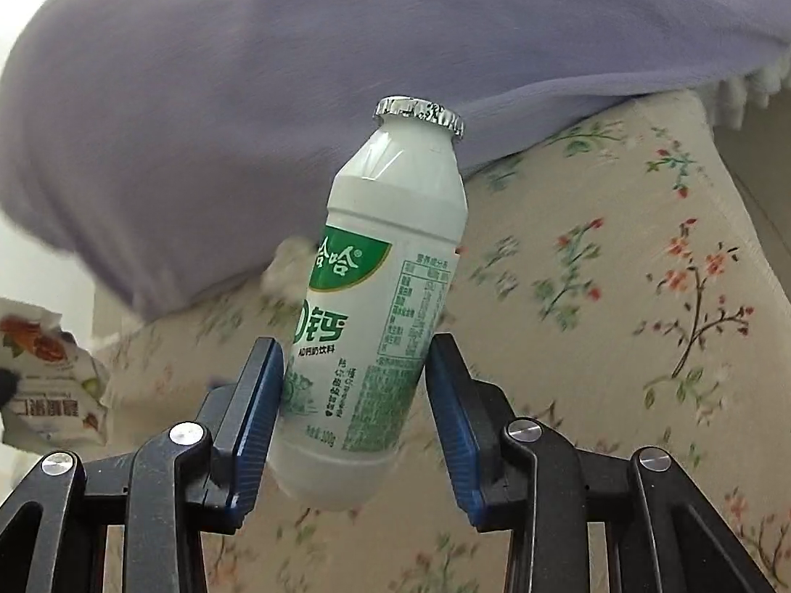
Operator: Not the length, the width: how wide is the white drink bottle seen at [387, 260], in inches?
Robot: Maybe 1.3 in.
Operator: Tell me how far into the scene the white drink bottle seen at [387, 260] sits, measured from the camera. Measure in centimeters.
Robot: The depth is 10.0 cm.
